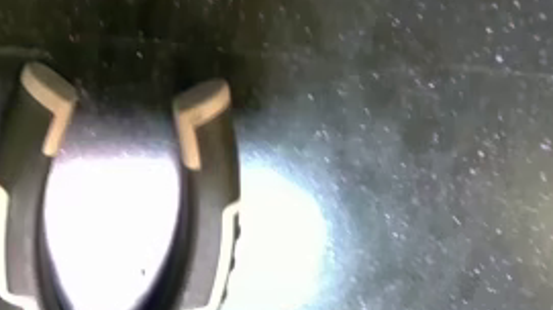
the pliers seen at (19, 255) distance from viewpoint (millimetres) = 136
est. distance the pliers seen at (19, 255) to the spot at pixel (398, 223) (millimetres) = 95
distance between the spot at pixel (170, 58) and the spot at pixel (337, 156) (millimetres) = 48
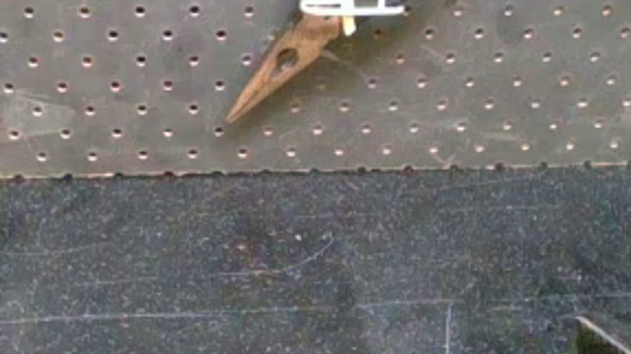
the spot at pixel (629, 198) distance from viewpoint (millimetres) = 403
est. distance the spot at pixel (473, 273) to the spot at pixel (47, 339) (millimetres) = 189
distance between the spot at pixel (629, 198) and the spot at pixel (344, 23) (millimetres) = 191
